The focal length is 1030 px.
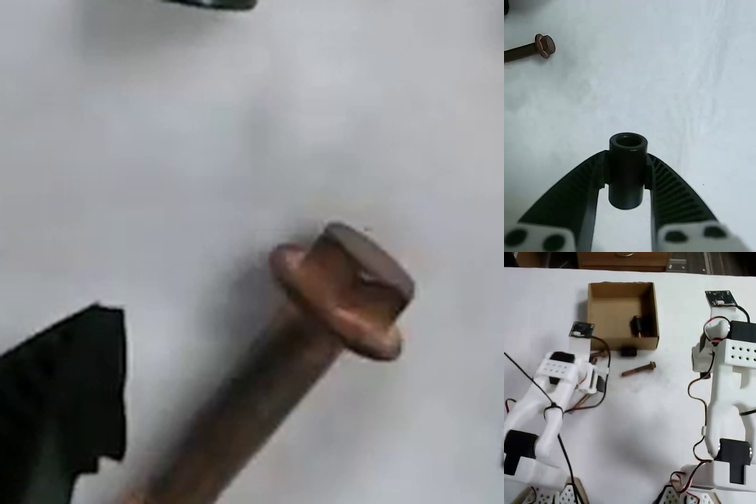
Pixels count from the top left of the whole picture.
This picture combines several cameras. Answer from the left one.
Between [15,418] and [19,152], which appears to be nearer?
[15,418]

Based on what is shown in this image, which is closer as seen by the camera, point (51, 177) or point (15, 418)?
point (15, 418)

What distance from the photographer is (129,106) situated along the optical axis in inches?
5.40

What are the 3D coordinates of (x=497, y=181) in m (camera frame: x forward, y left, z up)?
(0.144, -0.033, 0.010)

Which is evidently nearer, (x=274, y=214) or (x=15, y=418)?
(x=15, y=418)

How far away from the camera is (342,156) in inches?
5.55

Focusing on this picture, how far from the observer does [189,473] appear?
145mm

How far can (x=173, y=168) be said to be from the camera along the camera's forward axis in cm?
14.0

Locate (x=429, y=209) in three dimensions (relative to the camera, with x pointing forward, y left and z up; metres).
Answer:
(0.144, -0.024, 0.006)

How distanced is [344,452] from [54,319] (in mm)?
46

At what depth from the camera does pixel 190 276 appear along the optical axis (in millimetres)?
145

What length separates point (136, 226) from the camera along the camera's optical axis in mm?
142

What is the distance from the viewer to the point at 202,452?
0.474ft

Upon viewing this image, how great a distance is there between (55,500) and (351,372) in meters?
0.055

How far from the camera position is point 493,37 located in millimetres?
138
